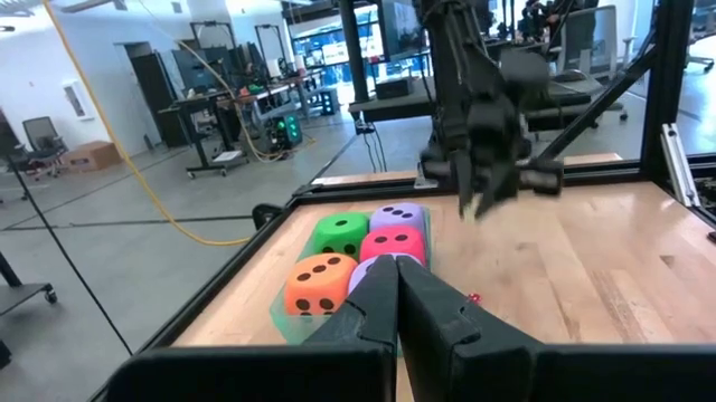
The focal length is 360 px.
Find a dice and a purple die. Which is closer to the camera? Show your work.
Dice: at (319, 277), depth ≈ 42.2 cm
Purple die: at (398, 213), depth ≈ 55.4 cm
Depths: 42.2 < 55.4
Answer: dice
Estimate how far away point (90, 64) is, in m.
5.26
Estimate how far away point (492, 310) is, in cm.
43.9
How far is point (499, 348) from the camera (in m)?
0.06
